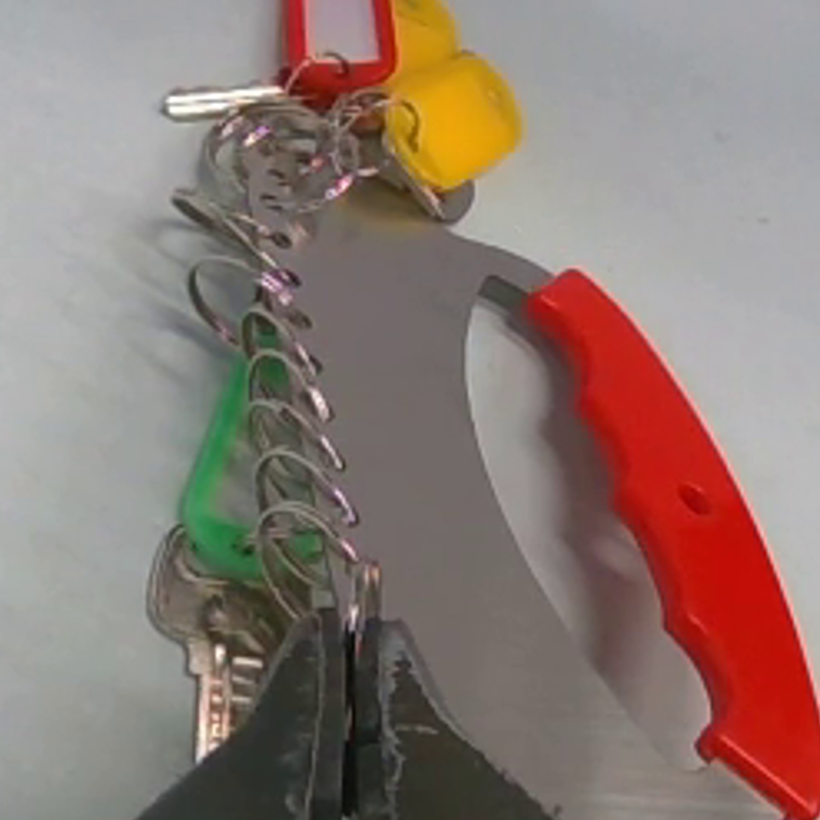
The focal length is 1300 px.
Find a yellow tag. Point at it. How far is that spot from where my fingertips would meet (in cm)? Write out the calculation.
Where the fingertips would meet: at (350, 636), depth: about 14.9 cm
Yellow tag: at (456, 124), depth: about 26.0 cm
Ahead = object depth - fingertip depth = 26.0 - 14.9 = 11.1 cm
Right of the fingertips: about 2.0 cm
Down from the fingertips: about -8.9 cm
Distance = sqrt(ahead^2 + right^2 + down^2) = sqrt(11.1^2 + 2.0^2 + (-8.9)^2) = 14.4 cm
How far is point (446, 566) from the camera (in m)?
0.212
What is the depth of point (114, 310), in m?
0.222
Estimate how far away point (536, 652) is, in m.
0.210
